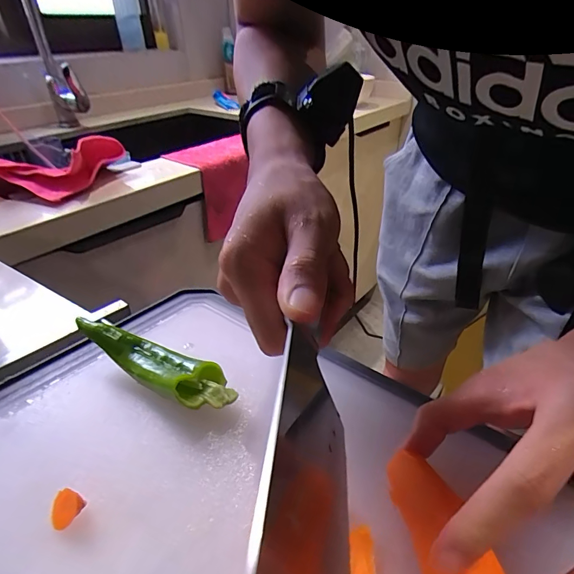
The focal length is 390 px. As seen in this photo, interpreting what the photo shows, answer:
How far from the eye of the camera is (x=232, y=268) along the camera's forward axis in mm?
199

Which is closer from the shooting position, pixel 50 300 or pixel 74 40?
pixel 74 40

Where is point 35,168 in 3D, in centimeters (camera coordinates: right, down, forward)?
(-38.0, -17.1, 65.2)

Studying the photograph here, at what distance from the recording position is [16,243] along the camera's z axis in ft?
1.799

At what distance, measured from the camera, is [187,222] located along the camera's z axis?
79.4 cm

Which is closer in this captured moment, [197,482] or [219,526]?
[219,526]

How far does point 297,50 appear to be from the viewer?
15.01 inches

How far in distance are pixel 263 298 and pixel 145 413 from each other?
4.77 inches

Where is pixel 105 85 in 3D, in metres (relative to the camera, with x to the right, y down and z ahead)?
(-0.461, -0.501, 1.131)

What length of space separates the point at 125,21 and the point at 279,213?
1.268 m

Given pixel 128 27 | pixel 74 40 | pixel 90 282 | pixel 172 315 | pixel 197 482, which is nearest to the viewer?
pixel 197 482

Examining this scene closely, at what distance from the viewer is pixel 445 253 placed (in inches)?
21.22

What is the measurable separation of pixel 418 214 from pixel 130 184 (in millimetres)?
483

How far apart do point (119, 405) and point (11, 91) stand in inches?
40.57

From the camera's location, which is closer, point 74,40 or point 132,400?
point 132,400

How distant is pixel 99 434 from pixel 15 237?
0.426 m

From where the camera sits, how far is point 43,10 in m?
1.015

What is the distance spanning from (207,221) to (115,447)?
0.612 meters

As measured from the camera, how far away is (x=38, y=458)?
0.220 meters

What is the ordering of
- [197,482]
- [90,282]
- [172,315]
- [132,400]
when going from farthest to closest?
[90,282] → [172,315] → [132,400] → [197,482]

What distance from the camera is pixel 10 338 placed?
1.226m

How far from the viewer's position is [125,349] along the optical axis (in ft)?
0.888

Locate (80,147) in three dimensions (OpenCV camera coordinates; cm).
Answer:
(-30.5, -19.9, 64.3)
